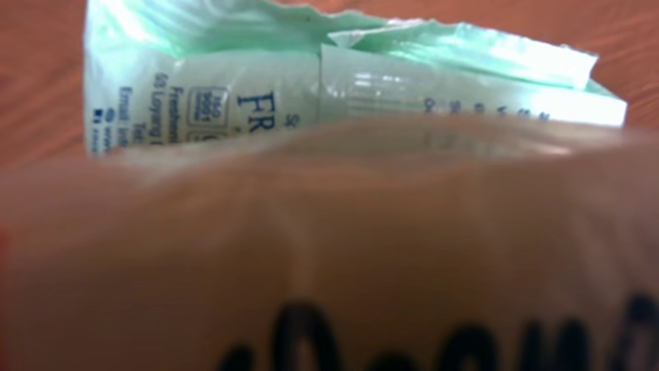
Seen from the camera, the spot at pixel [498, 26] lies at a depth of 31cm.
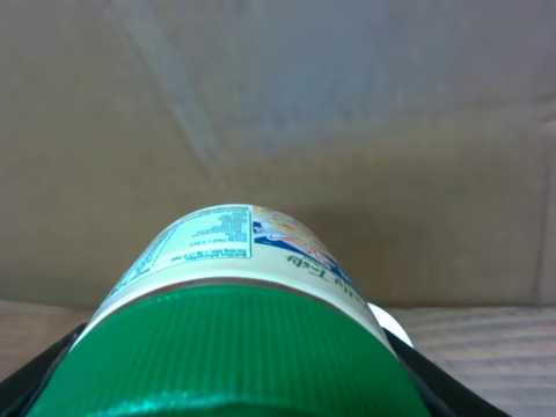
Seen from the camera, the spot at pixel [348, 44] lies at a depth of 14cm.
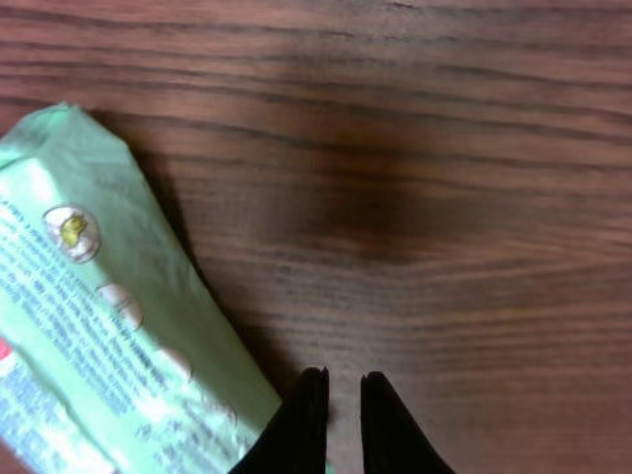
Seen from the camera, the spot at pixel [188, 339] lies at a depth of 12cm.
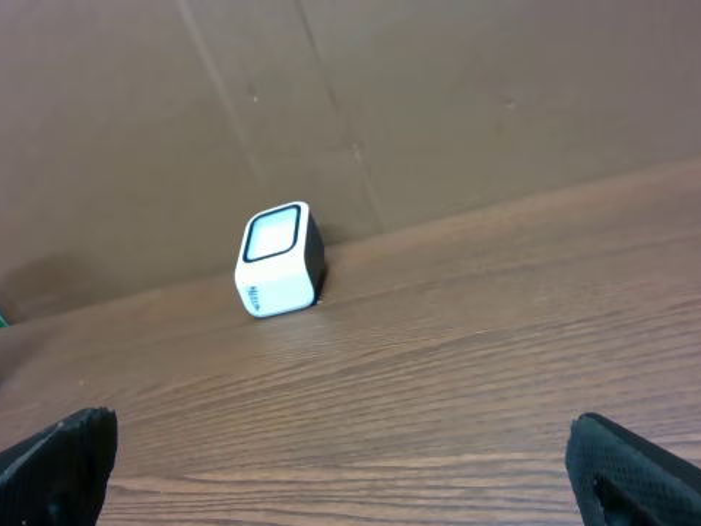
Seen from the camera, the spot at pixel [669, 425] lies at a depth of 27cm.
